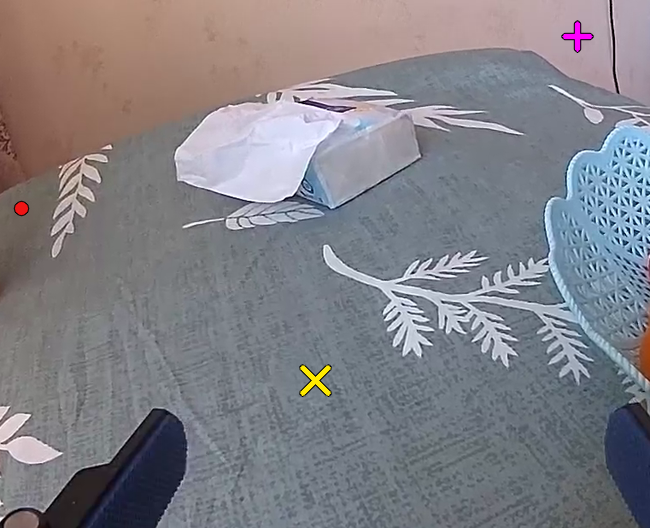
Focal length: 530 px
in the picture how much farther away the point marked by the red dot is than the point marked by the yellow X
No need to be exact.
Approximately 249 mm.
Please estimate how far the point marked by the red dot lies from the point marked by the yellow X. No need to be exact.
Approximately 416 mm.
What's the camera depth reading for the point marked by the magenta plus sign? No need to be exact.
Approximately 1170 mm.
